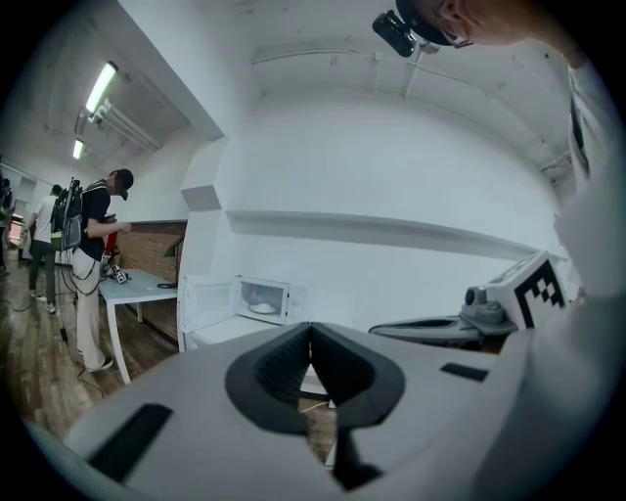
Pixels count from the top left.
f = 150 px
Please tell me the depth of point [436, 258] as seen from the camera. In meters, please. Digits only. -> 0.956
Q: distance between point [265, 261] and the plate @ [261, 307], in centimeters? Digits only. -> 39.9
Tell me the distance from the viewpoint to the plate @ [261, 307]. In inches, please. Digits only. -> 32.8
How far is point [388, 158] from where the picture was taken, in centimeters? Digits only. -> 94.8
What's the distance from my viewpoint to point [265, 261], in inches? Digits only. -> 44.6
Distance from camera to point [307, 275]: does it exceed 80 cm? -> yes
